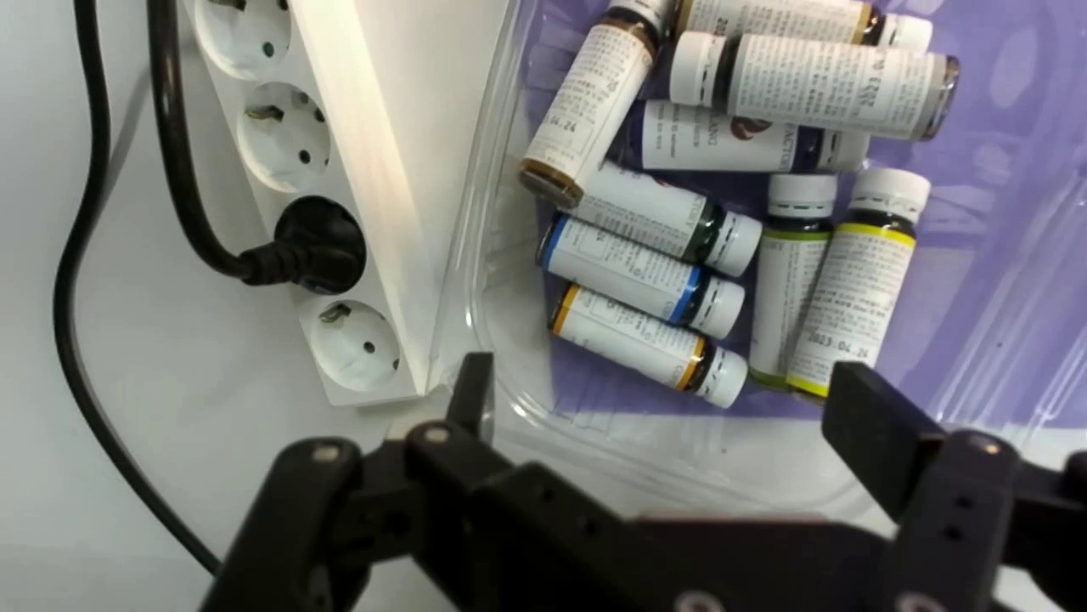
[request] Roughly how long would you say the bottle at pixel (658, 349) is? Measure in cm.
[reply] 7.5 centimeters
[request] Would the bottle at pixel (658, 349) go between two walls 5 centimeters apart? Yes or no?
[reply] Yes
